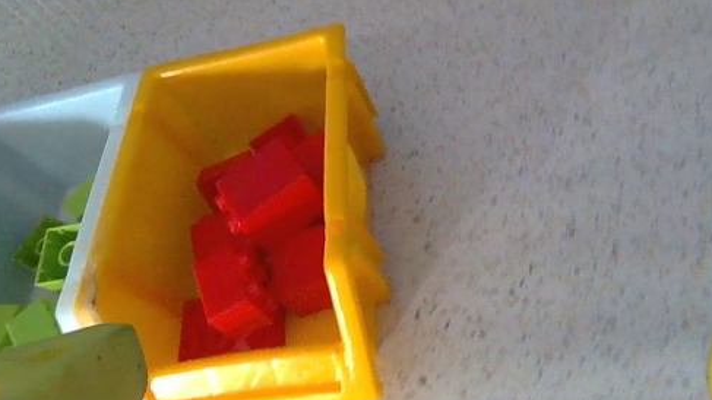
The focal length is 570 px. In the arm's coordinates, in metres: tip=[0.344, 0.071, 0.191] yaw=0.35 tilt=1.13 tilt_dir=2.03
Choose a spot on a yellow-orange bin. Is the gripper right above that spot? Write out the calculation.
Yellow-orange bin: pixel (357, 267)
Going straight down, the gripper lands: below the picture
Offset right in the picture ≈ -0.056 m
Offset up in the picture ≈ 0.075 m
Picture right, in the arm's axes = (cos(yaw), sin(yaw)) = (cos(0.35), sin(0.35)) = (0.939, 0.343)
Picture up, in the arm's axes = (-sin(yaw), cos(yaw)) = (-0.343, 0.939)
Move = offset right · picture right + offset up · picture up = -0.056 · (0.939, 0.343) + 0.075 · (-0.343, 0.939) = (-0.078, 0.051) m
Target = tip + move = (0.344, 0.071) + (-0.078, 0.051) = (0.266, 0.122) m
Length of the move = √((-0.078)² + 0.051²) = 0.093 m
Lined up (within 0.02 m)? 0.093 ≥ 0.02, so no
